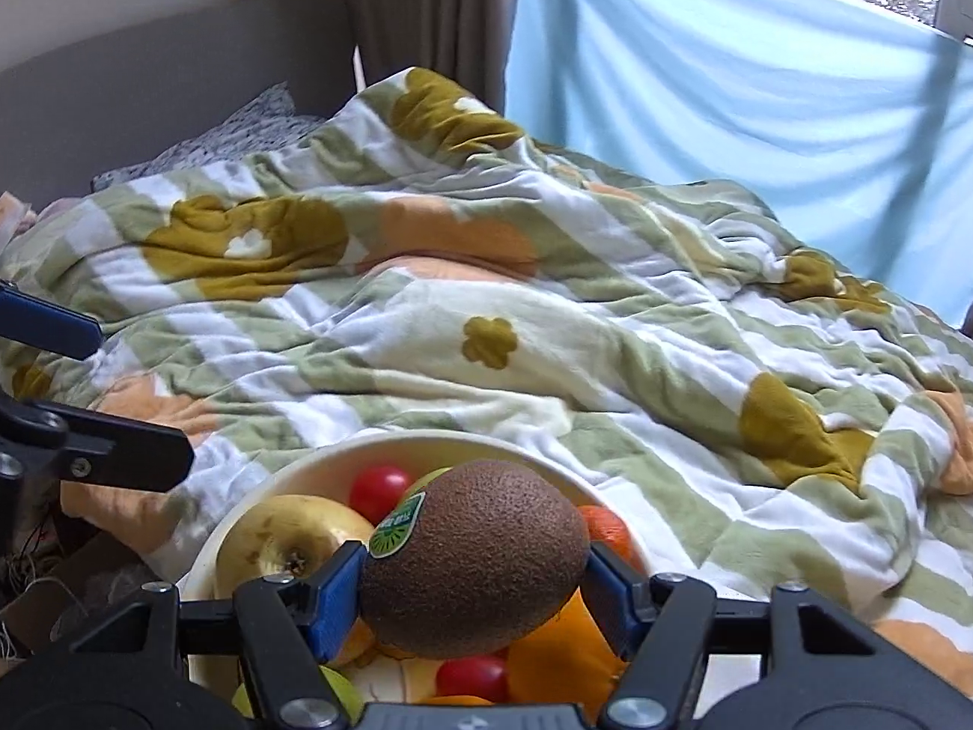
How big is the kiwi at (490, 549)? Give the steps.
Actual span ≈ 5.4 cm
Endpoints: (382, 642), (558, 492)
Span in pixels = sqrt((558 - 382)^2 + (642 - 492)^2) = 231 px
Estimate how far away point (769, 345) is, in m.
0.706
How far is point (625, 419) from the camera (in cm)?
58.1
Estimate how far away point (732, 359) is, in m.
0.582
